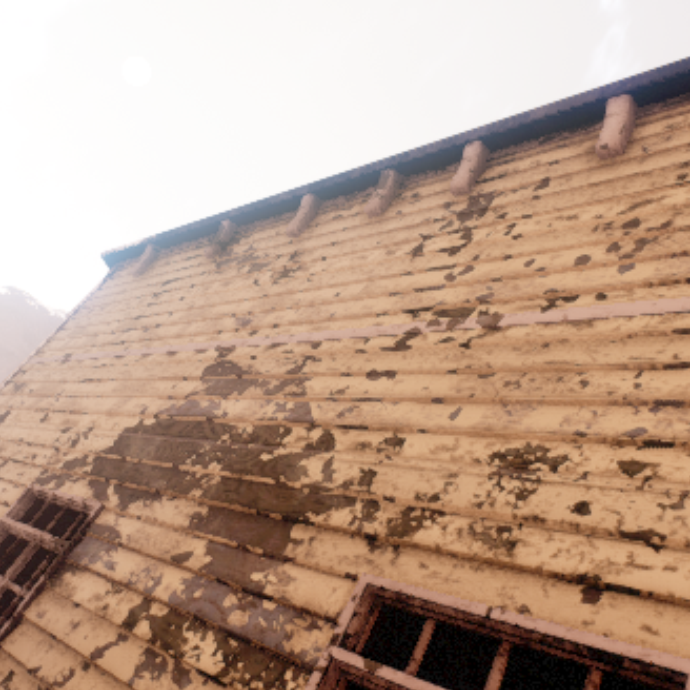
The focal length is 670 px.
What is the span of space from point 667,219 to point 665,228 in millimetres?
88

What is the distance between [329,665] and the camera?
116 inches

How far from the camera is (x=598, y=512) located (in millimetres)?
2810

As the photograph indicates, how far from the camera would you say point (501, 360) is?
148 inches

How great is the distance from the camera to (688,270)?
3497 mm

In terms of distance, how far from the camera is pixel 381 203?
604cm

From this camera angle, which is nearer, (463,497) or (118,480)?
(463,497)

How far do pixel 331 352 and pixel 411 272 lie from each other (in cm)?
85

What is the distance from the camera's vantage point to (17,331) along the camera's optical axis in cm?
4551

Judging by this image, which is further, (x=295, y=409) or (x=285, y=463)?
(x=295, y=409)

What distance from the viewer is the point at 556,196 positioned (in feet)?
15.4

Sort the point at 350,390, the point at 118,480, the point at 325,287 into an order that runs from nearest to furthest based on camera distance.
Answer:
1. the point at 350,390
2. the point at 118,480
3. the point at 325,287

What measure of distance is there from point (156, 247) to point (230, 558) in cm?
632

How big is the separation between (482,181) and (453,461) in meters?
2.80

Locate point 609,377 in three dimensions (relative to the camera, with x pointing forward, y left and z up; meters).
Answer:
(3.29, -1.22, -0.14)

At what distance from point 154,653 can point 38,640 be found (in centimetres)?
114

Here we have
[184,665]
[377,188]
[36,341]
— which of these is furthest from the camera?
[36,341]

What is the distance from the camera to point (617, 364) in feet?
10.8

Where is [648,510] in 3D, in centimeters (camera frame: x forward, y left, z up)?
(271, -113, -61)

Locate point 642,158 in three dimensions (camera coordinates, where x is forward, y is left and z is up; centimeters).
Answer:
(445, -191, 122)

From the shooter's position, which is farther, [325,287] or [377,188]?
[377,188]

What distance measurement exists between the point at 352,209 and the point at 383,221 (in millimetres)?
703

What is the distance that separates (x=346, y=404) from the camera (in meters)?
4.27
